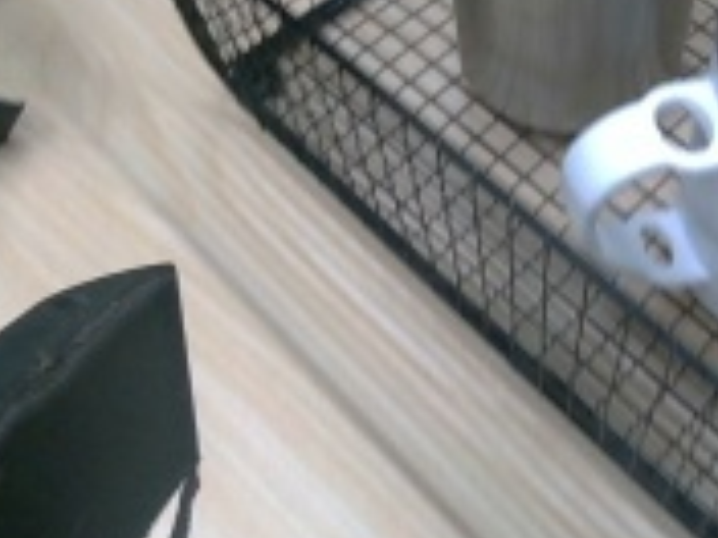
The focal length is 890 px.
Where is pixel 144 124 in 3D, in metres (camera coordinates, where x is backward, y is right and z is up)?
(-0.373, -0.082, 0.058)

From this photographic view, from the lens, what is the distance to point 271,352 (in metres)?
0.315

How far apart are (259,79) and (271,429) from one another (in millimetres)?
146

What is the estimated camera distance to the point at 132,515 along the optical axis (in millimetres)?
80

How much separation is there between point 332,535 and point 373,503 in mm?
15

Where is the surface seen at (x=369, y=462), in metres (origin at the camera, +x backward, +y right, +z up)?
(-0.290, 0.004, -0.062)

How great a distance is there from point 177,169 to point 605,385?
183 mm

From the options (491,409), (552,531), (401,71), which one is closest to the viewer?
(552,531)

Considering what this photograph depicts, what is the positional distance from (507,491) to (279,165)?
0.153m

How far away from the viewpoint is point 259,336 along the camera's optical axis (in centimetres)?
31.9

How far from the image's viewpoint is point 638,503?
10.51 inches

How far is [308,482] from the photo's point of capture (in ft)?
0.954

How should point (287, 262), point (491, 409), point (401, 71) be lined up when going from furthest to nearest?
point (401, 71), point (287, 262), point (491, 409)

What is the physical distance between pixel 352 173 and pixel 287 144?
0.029 m

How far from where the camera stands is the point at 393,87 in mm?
359

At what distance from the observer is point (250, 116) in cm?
36.4

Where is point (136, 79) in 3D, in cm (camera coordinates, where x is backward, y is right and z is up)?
(-38.5, -8.8, 7.8)

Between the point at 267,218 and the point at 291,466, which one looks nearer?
the point at 291,466

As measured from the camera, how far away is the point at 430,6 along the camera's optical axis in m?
0.376

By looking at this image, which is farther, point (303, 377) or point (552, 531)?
point (303, 377)

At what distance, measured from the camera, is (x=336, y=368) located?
0.307m

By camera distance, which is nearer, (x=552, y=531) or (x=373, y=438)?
(x=552, y=531)

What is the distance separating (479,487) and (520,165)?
0.121m
